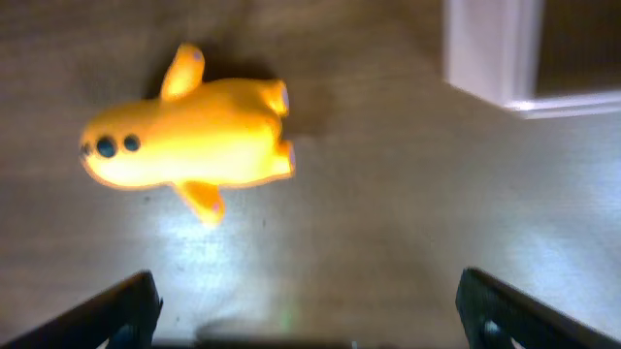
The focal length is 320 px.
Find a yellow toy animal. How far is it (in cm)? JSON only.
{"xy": [192, 140], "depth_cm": 17.9}
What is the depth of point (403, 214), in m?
0.241
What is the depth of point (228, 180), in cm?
19.5
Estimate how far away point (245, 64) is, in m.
0.219
